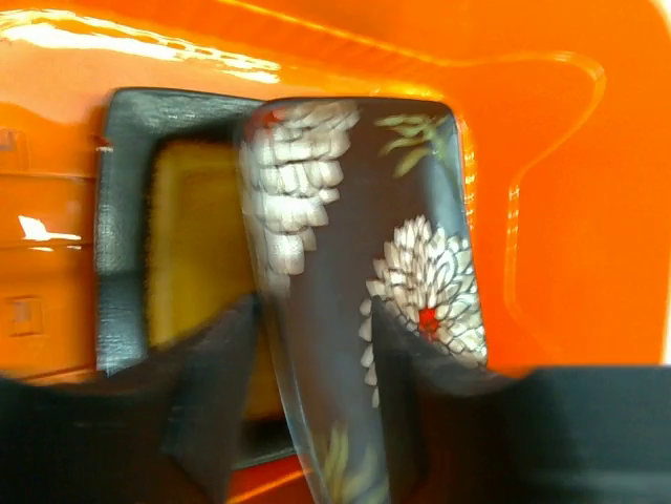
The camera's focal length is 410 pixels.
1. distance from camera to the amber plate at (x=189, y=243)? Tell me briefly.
The depth of the amber plate at (x=189, y=243) is 0.214 m.
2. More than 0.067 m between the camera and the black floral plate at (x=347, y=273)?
Yep
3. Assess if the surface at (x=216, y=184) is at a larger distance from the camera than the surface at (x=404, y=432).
Yep
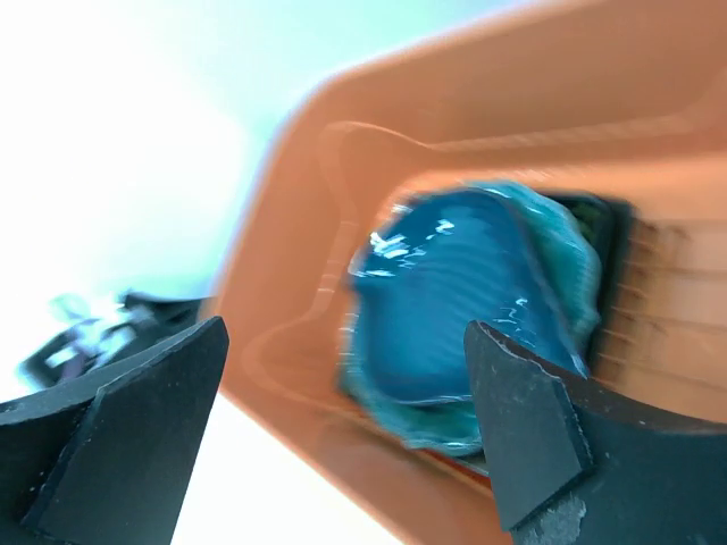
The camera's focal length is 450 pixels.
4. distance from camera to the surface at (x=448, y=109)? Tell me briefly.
The depth of the surface at (x=448, y=109) is 0.345 m.
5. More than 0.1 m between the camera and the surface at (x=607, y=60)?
Yep
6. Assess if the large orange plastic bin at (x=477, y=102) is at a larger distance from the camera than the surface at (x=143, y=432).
Yep
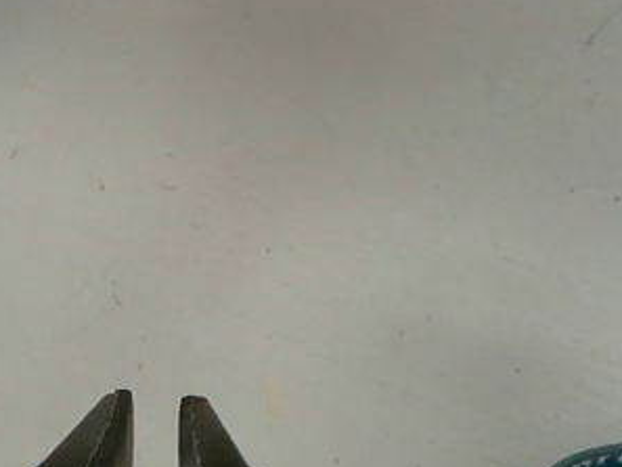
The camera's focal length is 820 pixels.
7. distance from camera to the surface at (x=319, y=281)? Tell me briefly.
The depth of the surface at (x=319, y=281) is 0.312 m.
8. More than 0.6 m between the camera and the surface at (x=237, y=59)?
Nope
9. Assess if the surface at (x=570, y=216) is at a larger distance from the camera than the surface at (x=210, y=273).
Nope
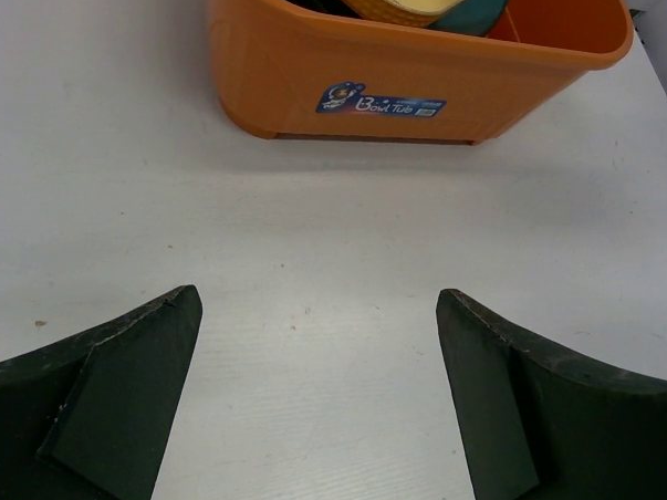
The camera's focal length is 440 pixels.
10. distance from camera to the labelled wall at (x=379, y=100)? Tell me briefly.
The depth of the labelled wall at (x=379, y=100) is 0.369 m.
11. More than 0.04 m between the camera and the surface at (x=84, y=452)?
Yep
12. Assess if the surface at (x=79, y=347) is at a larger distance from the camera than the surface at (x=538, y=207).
Nope
